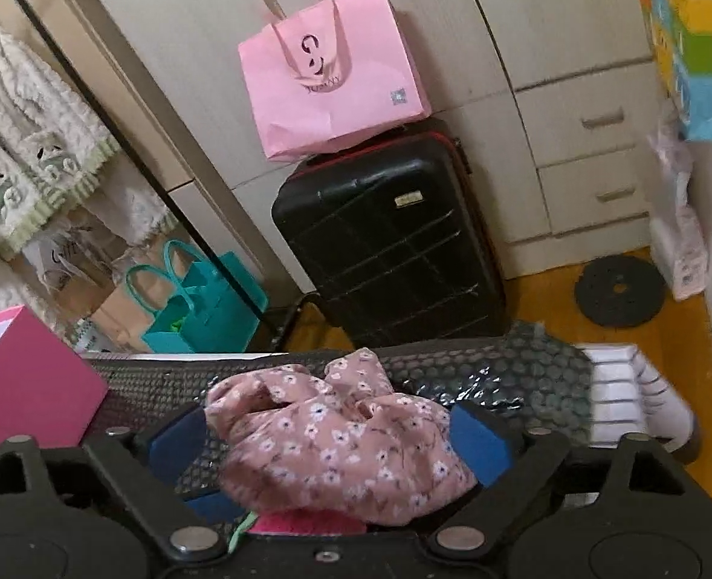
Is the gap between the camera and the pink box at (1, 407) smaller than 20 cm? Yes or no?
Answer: no
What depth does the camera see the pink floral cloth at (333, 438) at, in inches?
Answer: Maybe 4.9 in.
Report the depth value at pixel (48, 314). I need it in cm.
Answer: Close to 97.8 cm.
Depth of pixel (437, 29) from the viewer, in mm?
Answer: I'd estimate 750 mm.
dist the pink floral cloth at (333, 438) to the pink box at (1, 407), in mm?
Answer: I get 295 mm.
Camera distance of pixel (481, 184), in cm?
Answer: Estimated at 97.1 cm.
